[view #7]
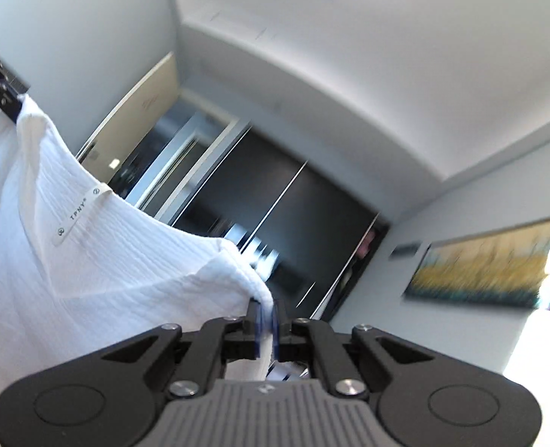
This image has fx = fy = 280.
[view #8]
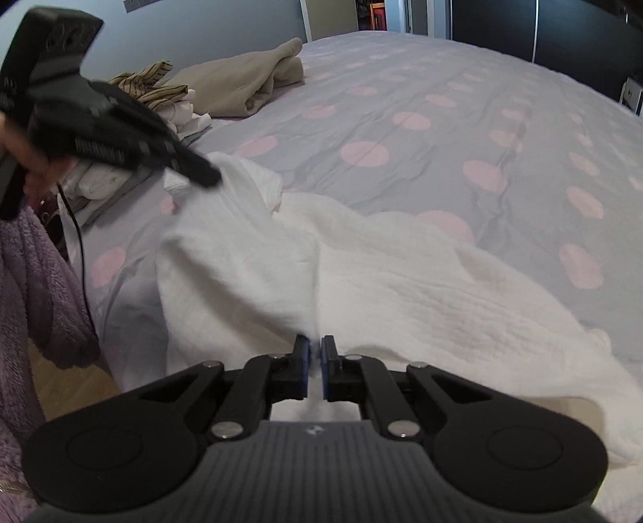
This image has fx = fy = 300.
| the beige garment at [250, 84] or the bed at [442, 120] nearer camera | the bed |
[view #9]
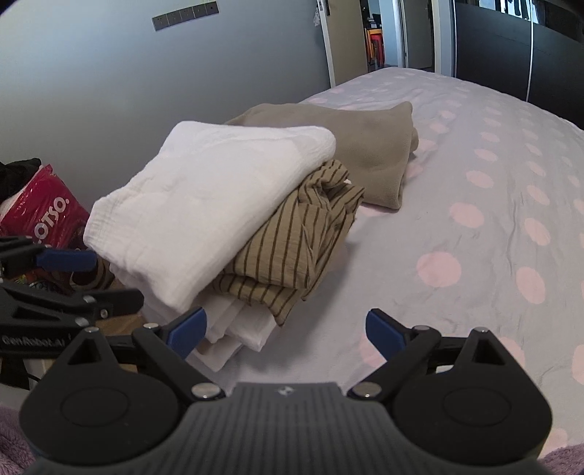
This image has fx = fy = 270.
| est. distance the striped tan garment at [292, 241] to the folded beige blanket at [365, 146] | 34 cm |
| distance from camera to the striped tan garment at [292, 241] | 22 cm |
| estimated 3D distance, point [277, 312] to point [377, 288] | 18 cm |
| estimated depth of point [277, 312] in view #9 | 23 cm |
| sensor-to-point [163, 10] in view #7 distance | 180 cm |
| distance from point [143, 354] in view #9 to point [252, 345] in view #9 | 21 cm |
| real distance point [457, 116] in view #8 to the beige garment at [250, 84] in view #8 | 42 cm |
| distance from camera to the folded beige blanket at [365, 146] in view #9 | 48 cm |
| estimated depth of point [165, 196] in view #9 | 26 cm |
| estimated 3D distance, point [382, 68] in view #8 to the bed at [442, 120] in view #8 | 38 cm |
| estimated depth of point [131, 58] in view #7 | 189 cm |
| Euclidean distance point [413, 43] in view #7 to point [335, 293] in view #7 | 215 cm |
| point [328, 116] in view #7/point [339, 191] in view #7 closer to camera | point [328, 116] in view #7 |
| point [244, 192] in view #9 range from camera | 24 cm |
